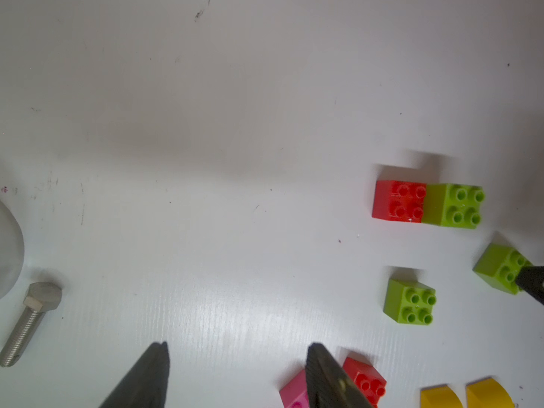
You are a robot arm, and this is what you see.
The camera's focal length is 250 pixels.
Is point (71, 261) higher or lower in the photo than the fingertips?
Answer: higher
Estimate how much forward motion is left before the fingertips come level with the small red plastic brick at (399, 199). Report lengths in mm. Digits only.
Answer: 133
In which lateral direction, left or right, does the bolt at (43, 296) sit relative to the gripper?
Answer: left
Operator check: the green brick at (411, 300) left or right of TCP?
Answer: right
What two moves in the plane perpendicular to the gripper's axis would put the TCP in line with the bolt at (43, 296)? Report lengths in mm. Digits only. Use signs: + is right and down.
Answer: [-144, 46]
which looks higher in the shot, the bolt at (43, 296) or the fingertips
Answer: the bolt at (43, 296)
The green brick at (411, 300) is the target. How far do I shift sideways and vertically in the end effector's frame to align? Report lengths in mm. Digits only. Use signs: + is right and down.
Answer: [151, 72]
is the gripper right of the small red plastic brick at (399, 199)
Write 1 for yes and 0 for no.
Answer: 0
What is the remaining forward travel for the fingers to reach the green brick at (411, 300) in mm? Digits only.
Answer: 100
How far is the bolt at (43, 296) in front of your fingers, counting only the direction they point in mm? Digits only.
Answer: 77
